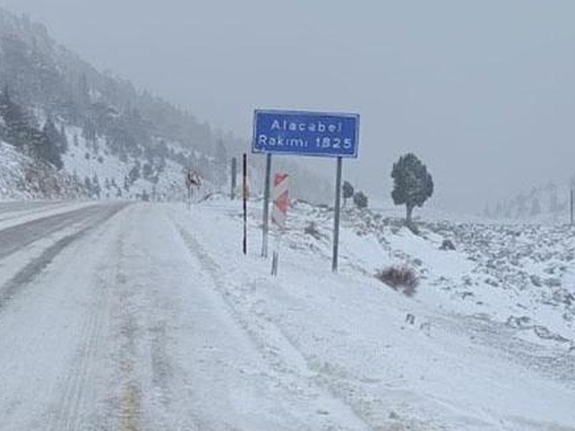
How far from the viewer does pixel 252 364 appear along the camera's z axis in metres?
7.52

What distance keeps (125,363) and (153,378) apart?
570 mm

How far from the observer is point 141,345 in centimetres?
795

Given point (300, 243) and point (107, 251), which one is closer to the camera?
point (107, 251)

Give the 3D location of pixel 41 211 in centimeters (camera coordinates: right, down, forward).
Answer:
(-922, -15, 3168)

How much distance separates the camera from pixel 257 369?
24.0ft

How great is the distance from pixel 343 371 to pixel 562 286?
3030cm

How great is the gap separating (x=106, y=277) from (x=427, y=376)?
6.14 m

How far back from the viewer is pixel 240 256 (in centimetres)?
1822

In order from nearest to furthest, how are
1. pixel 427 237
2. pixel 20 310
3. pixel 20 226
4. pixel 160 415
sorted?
pixel 160 415 < pixel 20 310 < pixel 20 226 < pixel 427 237

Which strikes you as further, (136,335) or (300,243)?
(300,243)

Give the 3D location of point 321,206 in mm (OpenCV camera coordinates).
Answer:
(2277, -632, 59465)

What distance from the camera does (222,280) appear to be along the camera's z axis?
43.9 ft

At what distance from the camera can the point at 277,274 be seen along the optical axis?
607 inches

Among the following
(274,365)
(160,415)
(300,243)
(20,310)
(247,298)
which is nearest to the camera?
(160,415)

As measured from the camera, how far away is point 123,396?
6.17m

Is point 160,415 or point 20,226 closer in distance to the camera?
point 160,415

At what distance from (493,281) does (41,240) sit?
18.4 m

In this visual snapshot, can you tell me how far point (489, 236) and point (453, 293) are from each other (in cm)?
4111

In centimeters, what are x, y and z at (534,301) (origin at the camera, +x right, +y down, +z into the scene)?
(776, 270, 2790)

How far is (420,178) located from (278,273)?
5174 centimetres

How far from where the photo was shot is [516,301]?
27.0 metres

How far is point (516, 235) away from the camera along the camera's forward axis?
69.5 metres
